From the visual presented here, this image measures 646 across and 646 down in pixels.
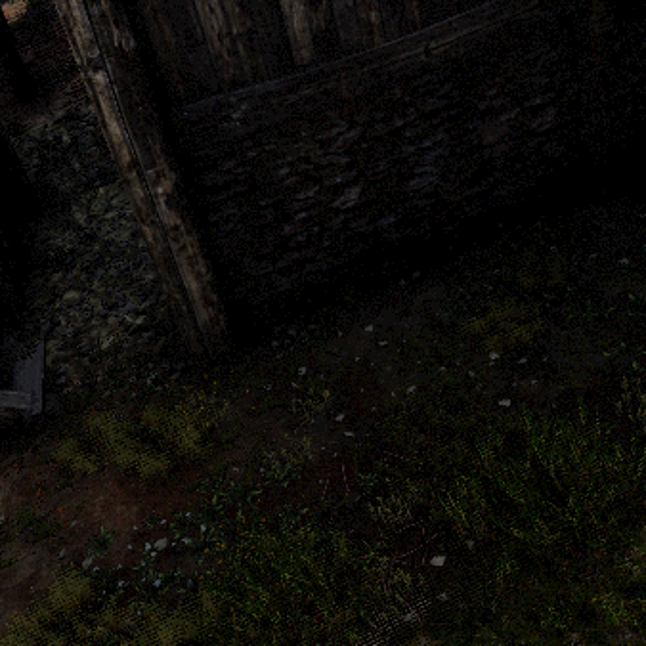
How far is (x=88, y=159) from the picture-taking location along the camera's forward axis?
11285 mm

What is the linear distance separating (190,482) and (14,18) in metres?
18.5

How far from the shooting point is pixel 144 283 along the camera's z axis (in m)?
8.31

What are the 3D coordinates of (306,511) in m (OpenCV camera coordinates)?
(-0.13, 1.54, 4.95)

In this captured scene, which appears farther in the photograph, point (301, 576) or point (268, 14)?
point (268, 14)

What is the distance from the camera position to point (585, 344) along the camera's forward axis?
5.58m

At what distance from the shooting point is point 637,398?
494 cm

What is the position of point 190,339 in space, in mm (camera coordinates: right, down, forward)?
(-1437, 189, 6690)

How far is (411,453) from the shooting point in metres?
5.20

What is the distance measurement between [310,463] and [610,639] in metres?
2.74

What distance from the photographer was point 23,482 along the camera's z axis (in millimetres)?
6314

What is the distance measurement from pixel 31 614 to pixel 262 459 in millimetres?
2242

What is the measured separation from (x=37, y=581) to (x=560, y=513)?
14.3 ft

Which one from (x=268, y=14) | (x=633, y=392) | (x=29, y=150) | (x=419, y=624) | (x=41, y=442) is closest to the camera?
(x=419, y=624)

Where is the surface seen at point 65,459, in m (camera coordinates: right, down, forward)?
(-2.61, 1.40, 6.27)

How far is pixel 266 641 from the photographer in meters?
4.16

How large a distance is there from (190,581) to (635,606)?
10.3 ft

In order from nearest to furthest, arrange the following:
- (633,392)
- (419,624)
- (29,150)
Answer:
1. (419,624)
2. (633,392)
3. (29,150)

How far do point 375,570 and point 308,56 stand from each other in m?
4.63

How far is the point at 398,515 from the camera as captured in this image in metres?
4.77

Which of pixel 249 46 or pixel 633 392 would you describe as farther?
pixel 249 46

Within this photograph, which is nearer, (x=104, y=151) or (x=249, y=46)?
(x=249, y=46)

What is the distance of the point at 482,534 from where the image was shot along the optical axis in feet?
13.8
